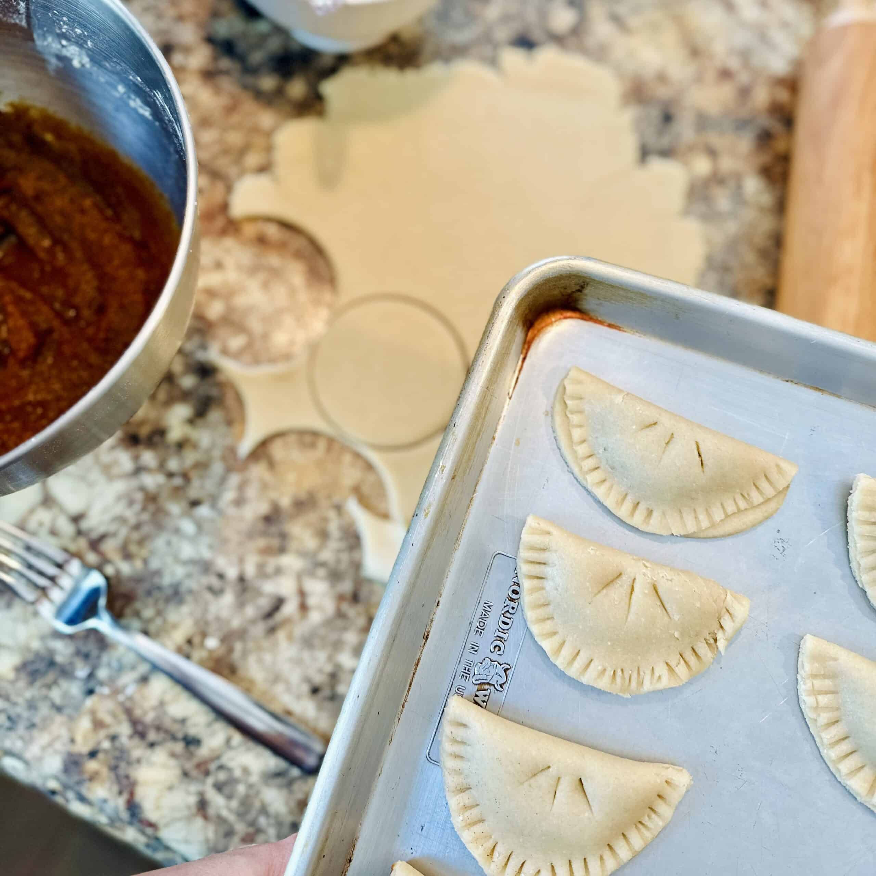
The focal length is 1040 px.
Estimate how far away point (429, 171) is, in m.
0.676
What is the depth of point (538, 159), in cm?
68.4
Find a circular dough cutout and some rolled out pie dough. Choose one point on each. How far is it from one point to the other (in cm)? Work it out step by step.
Circular dough cutout: pixel (387, 371), depth ≈ 64.5 cm
Rolled out pie dough: pixel (448, 233), depth ≈ 66.8 cm
Gap across the image ≈ 9.7 cm
Depth gap = 66.8 − 64.5 = 2.3 cm
Straight-line distance = √(gap across the image² + depth gap²) = √(9.7² + 2.3²) = 10.0 cm
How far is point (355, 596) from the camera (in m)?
0.603
